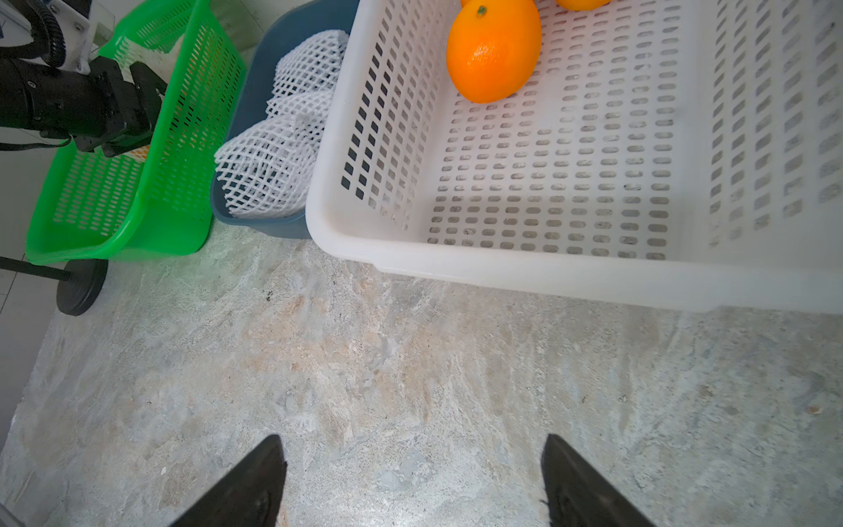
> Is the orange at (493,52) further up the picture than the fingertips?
Yes.
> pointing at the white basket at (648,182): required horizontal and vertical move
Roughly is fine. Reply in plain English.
Correction is 0.17 m right and 0.05 m up.
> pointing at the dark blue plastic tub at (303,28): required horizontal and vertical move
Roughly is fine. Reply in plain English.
Correction is 0.13 m left and 0.18 m up.
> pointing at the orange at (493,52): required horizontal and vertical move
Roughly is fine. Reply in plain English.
Correction is 0.06 m right and 0.13 m up.
